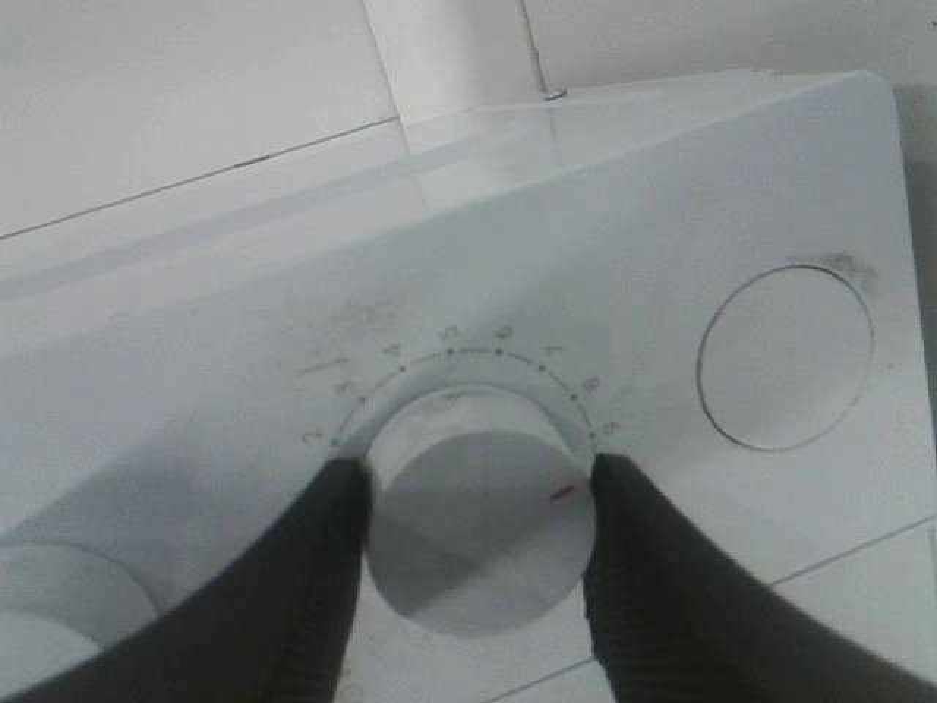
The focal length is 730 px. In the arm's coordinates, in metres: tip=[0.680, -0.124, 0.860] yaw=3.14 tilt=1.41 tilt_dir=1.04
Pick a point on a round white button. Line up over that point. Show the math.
Round white button: pixel (784, 361)
Going straight down, the gripper lands at: (469, 513)
Offset right in the picture: about -0.008 m (as if seen from straight overhead; perspective puts the point's pixel right of the landing spot)
Offset up in the picture: about -0.008 m (as if seen from straight overhead; perspective puts the point's pixel above the landing spot)
Picture right, in the arm's axes = (cos(yaw), sin(yaw)) = (cos(3.14), sin(3.14)) = (-1.000, 0.002)
Picture up, in the arm's axes = (-sin(yaw), cos(yaw)) = (-0.002, -1.000)
Move = offset right * picture right + offset up * picture up = -0.008 * (-1.000, 0.002) + (-0.008) * (-0.002, -1.000) = (0.008, 0.008) m
Goal = tip + move = (0.680, -0.124) + (0.008, 0.008) = (0.688, -0.116) m
Length of the move = sqrt(0.008^2 + 0.008^2) = 0.011 m
Lined up before the move (within 0.02 m)? 0.011 < 0.02, so yes
